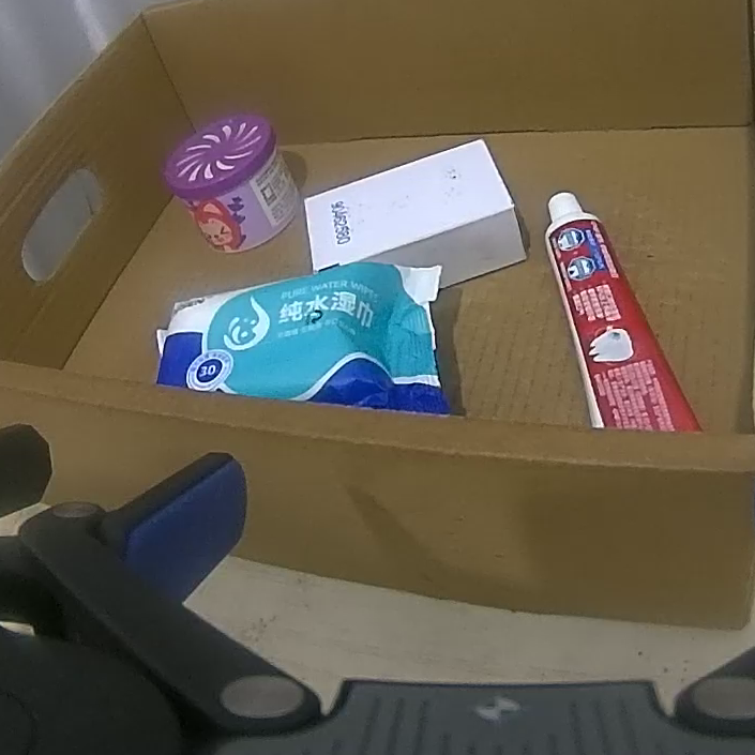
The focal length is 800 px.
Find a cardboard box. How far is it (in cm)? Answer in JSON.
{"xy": [605, 72], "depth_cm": 43.9}
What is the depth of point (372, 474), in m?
0.222
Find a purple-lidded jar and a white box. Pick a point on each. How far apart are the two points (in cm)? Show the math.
Purple-lidded jar: pixel (225, 172), depth: about 43.5 cm
White box: pixel (444, 207), depth: about 39.0 cm
Gap in the image plane: about 13.1 cm
Depth gap = 43.5 - 39.0 = 4.5 cm
Straight-line distance = sqrt(gap in the image plane^2 + depth gap^2) = sqrt(13.1^2 + 4.5^2) = 13.9 cm
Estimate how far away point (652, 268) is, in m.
0.392
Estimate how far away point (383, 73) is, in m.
0.473
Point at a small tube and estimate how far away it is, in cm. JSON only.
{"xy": [630, 380], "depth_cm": 31.8}
